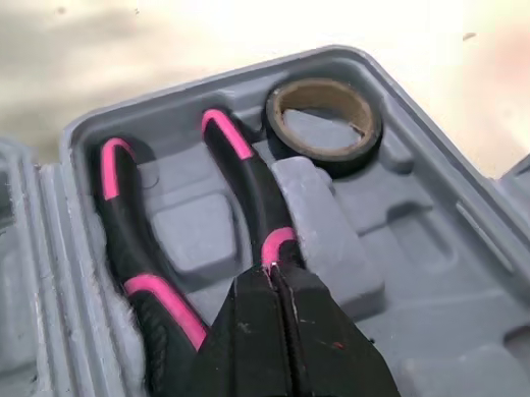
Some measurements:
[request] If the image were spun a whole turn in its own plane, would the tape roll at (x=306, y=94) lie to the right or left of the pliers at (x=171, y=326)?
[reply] Right
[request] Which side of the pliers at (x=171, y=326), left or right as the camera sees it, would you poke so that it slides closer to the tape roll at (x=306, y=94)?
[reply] Left
